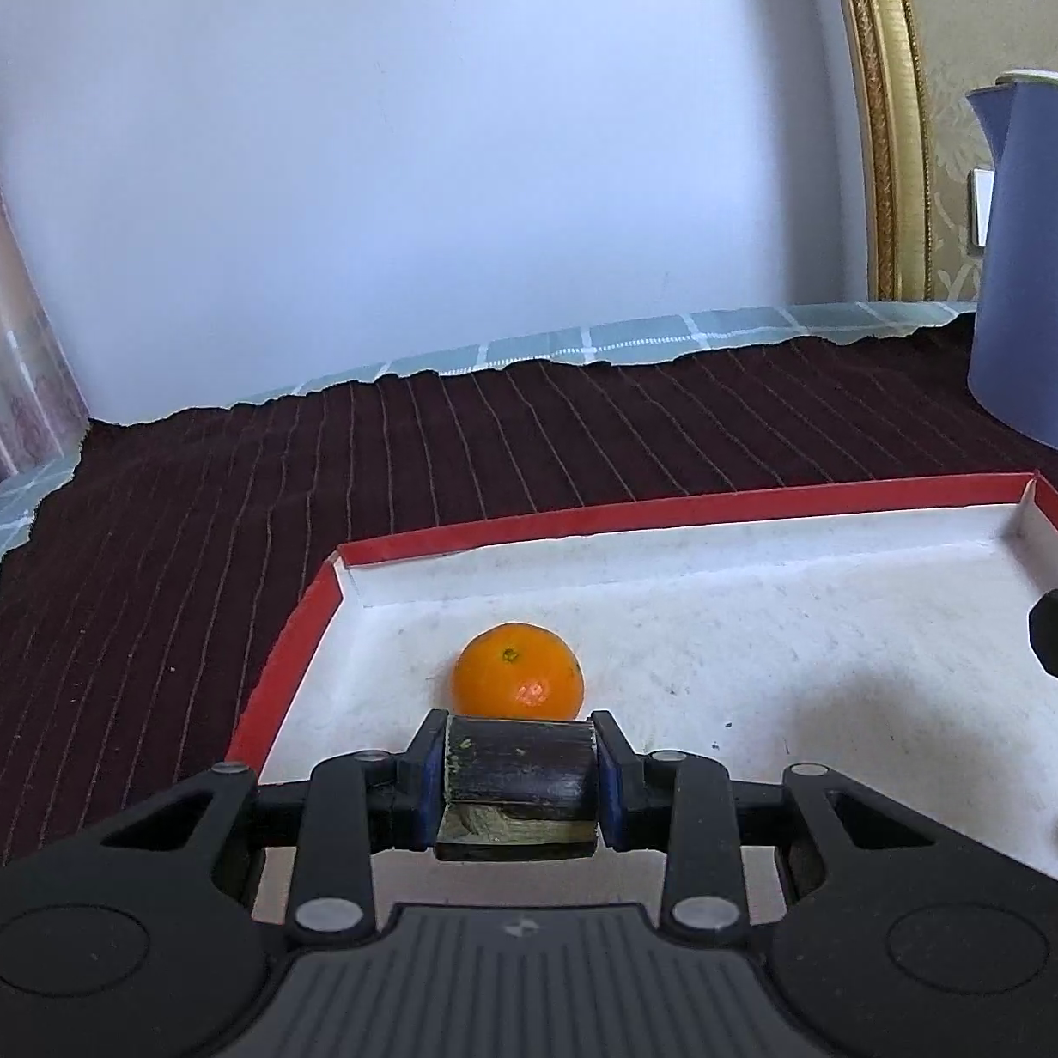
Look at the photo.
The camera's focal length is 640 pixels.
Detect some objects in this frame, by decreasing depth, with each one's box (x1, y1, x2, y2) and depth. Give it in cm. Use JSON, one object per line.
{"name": "gold frame", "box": [842, 0, 932, 301], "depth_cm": 45.7}
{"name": "orange fruit", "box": [452, 623, 584, 721], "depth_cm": 19.1}

